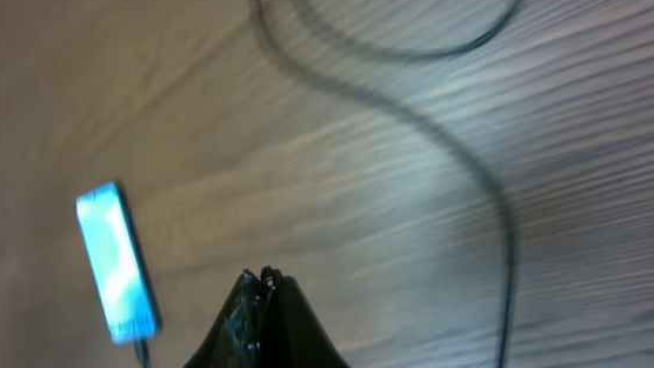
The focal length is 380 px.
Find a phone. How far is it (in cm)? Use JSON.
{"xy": [118, 266], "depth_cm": 40.2}
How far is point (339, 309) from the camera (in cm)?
29.8
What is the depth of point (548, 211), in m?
0.232
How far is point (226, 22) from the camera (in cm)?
33.6
